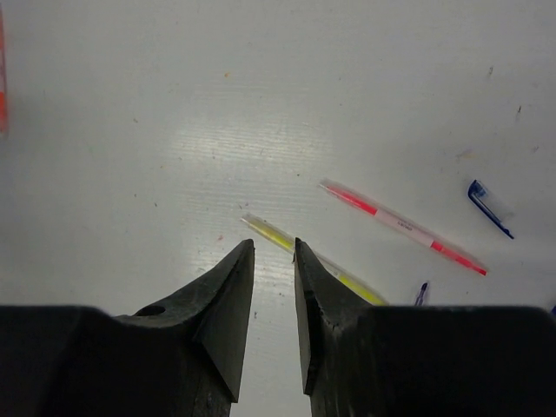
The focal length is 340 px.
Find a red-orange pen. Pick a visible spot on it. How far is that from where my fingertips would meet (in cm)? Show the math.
Where the fingertips would meet: at (272, 249), depth: about 14.9 cm
Red-orange pen: at (380, 213), depth: about 27.5 cm
Ahead = object depth - fingertip depth = 27.5 - 14.9 = 12.6 cm
Right of the fingertips: about 8.3 cm
Down from the fingertips: about -1.3 cm
Distance = sqrt(ahead^2 + right^2 + down^2) = sqrt(12.6^2 + 8.3^2 + (-1.3)^2) = 15.1 cm
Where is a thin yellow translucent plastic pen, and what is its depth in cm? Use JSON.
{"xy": [263, 228], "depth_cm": 31.1}
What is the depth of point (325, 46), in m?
0.285
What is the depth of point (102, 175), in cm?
36.0
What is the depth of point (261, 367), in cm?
32.0
